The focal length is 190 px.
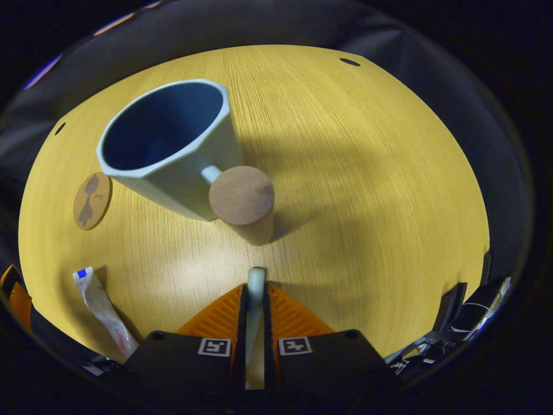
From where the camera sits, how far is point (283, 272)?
14.7 cm

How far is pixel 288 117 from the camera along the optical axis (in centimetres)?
19.8

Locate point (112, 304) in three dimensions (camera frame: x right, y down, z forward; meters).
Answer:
(-0.179, 0.125, 0.114)

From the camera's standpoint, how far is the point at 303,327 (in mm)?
81

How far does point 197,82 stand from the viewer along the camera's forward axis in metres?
0.079

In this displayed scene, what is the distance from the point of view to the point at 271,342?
67 millimetres

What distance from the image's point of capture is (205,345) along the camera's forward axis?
0.055m

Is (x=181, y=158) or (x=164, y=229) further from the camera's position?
(x=164, y=229)

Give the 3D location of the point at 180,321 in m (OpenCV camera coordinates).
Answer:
(-0.086, 0.121, 0.124)

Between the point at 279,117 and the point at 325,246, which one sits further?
the point at 279,117

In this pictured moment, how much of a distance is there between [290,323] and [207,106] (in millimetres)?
157

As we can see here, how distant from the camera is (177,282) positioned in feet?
0.446

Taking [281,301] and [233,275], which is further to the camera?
[233,275]

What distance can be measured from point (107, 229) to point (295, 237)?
0.205 metres

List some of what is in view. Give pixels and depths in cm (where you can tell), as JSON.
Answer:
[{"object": "white toothpaste tube", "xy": [99, 305]}, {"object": "coaster", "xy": [91, 193]}, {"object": "pale blue cup", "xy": [168, 147], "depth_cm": 12.4}, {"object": "yellow desktop", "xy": [358, 190], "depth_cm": 17.4}, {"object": "pale green toothbrush", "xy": [254, 300], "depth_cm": 12.7}, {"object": "wooden peg handle", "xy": [243, 202], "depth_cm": 5.7}]

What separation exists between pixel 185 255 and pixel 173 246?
1.5 centimetres

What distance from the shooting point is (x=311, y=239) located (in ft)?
0.514

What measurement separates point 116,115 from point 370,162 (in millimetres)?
234
